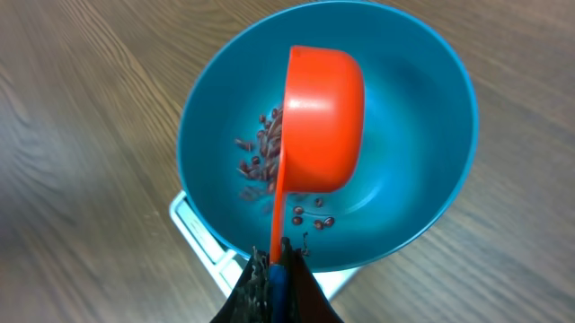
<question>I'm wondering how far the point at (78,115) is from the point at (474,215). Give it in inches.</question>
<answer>17.4 inches.</answer>
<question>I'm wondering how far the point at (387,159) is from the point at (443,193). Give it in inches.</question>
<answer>2.7 inches.</answer>
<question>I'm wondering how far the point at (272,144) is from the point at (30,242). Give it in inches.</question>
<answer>11.9 inches.</answer>
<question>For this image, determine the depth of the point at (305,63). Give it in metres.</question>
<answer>0.105 metres.</answer>
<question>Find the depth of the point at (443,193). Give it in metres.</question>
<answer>0.141 metres.</answer>
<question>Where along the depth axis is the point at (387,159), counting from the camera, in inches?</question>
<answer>8.1 inches.</answer>
